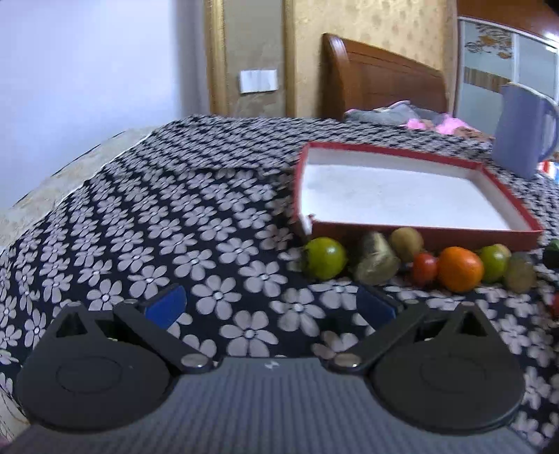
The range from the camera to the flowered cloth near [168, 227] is 26.0 centimeters.
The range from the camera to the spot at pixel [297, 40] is 98.6 centimeters.
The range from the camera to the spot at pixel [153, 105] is 81.0 centimeters.
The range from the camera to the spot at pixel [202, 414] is 4.1 centimeters.
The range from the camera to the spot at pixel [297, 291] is 18.1 centimeters.
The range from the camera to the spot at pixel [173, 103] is 86.3 centimeters.
